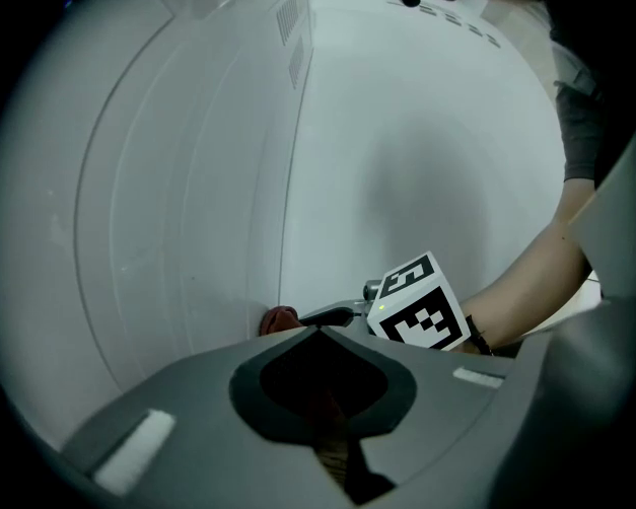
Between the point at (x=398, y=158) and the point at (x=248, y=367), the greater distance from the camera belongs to the point at (x=398, y=158).
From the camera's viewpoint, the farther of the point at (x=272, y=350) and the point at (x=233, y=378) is the point at (x=272, y=350).
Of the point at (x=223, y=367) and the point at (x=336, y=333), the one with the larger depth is the point at (x=336, y=333).
